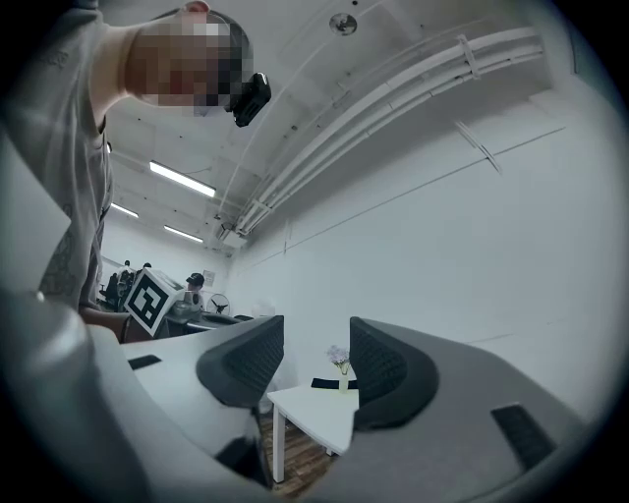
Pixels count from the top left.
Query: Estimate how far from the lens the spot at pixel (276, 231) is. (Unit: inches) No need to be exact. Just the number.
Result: 102
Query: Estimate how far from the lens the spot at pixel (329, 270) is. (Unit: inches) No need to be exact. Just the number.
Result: 54
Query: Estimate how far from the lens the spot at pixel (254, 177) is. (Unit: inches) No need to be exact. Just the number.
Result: 100
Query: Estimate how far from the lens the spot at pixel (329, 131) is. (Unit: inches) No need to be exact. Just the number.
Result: 44
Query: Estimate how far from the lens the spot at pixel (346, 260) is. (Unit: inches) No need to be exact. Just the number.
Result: 50
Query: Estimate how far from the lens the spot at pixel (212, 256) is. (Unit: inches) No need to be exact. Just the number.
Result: 186
